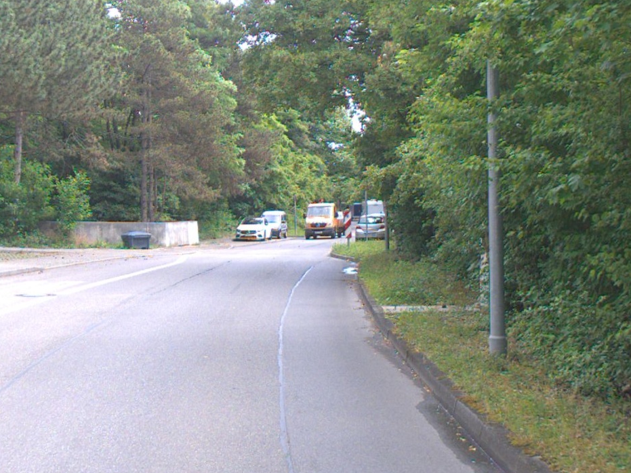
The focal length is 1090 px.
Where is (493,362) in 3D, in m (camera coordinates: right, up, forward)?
(1.56, -1.06, 9.93)

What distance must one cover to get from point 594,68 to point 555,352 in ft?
10.4

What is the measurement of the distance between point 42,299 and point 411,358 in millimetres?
9385

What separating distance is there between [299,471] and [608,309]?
10.2 ft

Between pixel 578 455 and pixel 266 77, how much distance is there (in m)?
19.5

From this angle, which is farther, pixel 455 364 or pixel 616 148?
pixel 455 364

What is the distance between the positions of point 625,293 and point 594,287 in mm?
380

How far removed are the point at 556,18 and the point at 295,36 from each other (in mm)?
18926

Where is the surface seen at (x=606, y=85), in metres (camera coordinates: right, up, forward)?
(2.28, 1.14, 8.90)

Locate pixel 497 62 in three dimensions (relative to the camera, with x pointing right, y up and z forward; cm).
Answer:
(143, 132, 883)

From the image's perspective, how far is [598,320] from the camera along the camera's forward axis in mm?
8208

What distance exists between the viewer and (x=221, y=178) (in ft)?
213

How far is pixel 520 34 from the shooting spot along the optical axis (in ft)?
22.6

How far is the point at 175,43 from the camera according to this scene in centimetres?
5349

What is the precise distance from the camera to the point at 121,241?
45.5 meters

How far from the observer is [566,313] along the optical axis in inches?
396

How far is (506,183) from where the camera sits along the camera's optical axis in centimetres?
1021

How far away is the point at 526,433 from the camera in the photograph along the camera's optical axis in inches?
277

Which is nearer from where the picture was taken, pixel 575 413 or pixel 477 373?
pixel 575 413

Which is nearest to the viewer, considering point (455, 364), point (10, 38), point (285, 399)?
point (285, 399)

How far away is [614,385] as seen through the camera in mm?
8243

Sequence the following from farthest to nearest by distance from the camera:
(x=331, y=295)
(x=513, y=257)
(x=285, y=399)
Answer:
(x=331, y=295)
(x=513, y=257)
(x=285, y=399)
